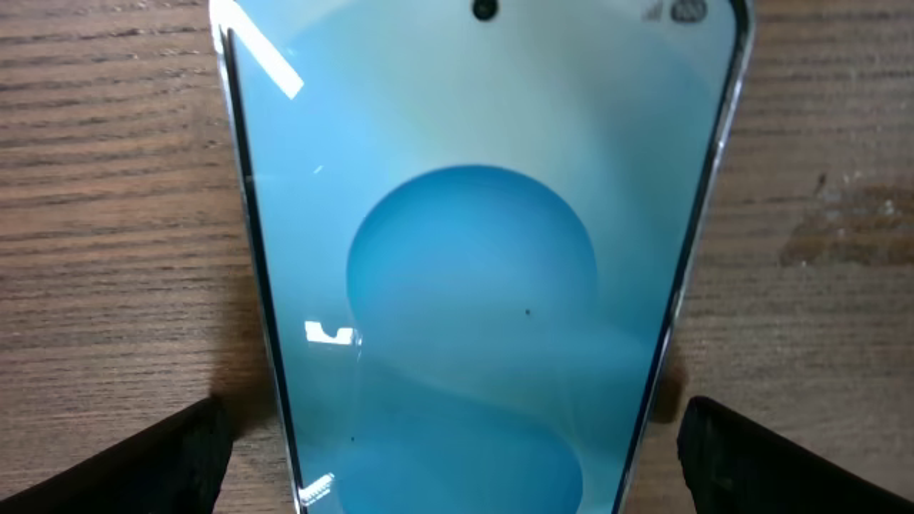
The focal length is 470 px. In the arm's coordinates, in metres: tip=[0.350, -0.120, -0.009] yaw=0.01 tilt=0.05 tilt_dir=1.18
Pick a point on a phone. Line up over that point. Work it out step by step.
Phone: at (480, 137)
Where the gripper would land: (453, 421)
Gap right in the picture ≈ 0.005 m
Gap up in the picture ≈ 0.057 m
Picture right, in the arm's axes = (cos(yaw), sin(yaw)) = (cos(0.01), sin(0.01)) = (1.000, 0.010)
Picture up, in the arm's axes = (-sin(yaw), cos(yaw)) = (-0.010, 1.000)
Move = gap right * picture right + gap up * picture up = 0.005 * (1.000, 0.010) + 0.057 * (-0.010, 1.000) = (0.004, 0.057) m
New position = tip + move = (0.350, -0.120) + (0.004, 0.057) = (0.354, -0.063) m
Distance to move = sqrt(0.004^2 + 0.057^2) = 0.057 m
Lined up before moving (within 0.02 m)? 0.057 >= 0.02, so no
